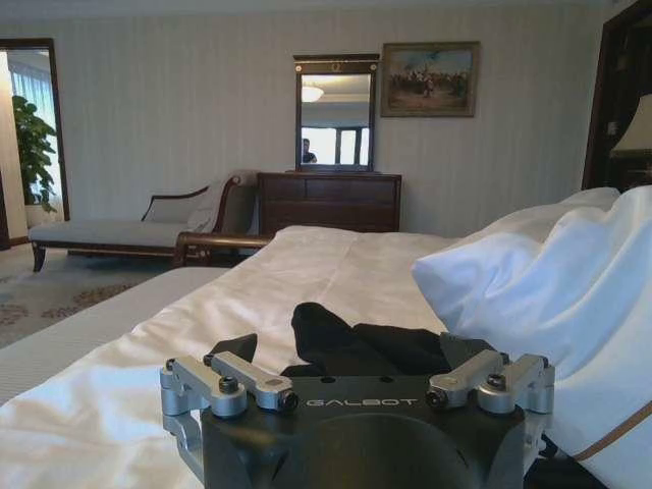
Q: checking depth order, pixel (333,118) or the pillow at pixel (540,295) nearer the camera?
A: pillow at pixel (540,295)
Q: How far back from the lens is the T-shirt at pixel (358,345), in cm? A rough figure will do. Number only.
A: 43
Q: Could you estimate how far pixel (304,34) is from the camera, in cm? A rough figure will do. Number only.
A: 346
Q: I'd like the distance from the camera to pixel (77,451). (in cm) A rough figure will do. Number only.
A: 37
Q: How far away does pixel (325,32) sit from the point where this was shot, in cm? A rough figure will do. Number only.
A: 344
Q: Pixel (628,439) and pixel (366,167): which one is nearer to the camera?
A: pixel (628,439)
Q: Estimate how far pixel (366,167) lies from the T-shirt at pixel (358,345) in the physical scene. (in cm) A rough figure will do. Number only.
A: 325
